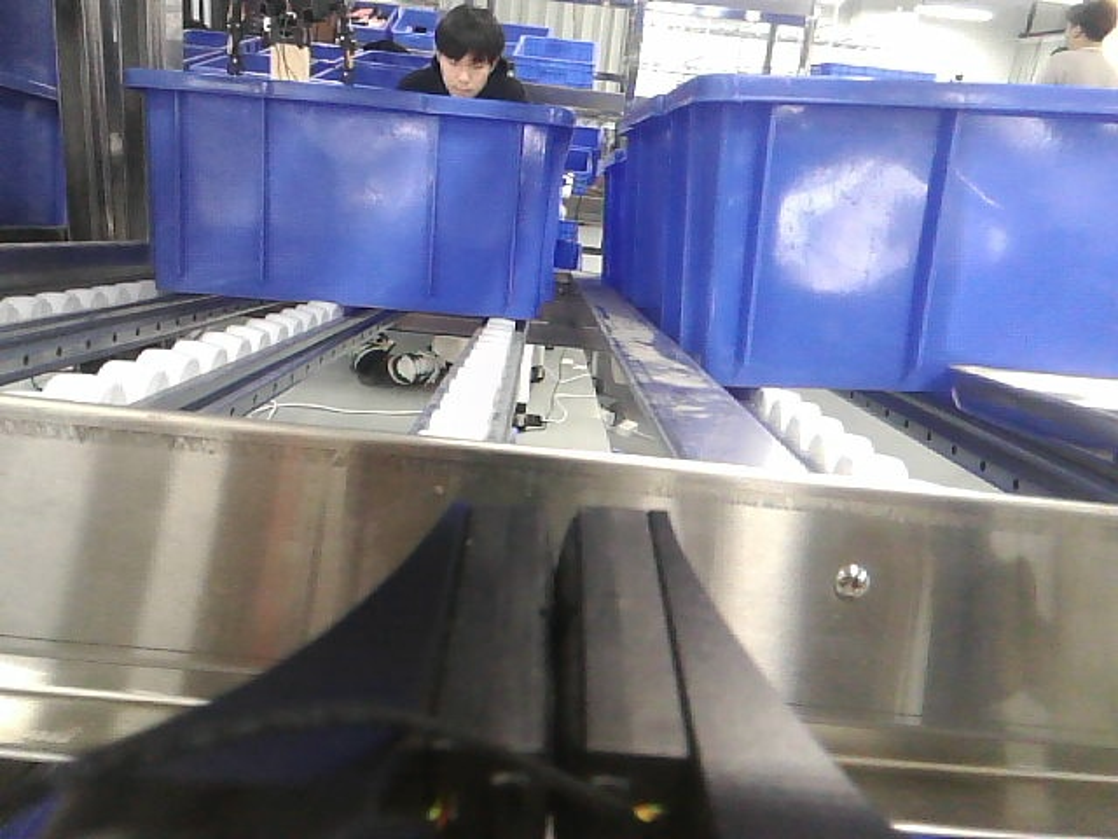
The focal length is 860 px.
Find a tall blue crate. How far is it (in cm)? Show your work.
Location: (297, 191)
Endpoints: (151, 179), (557, 212)
Size in the image = √((557 − 151)² + (212 − 179)²) = 407 px
True size ≈ 32.9 cm
Depth = focal length × true size / size in the image = 860 × 32.9 / 407 = 69.5 cm
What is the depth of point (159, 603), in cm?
22.6
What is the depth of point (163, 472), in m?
0.221
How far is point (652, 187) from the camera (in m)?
0.637
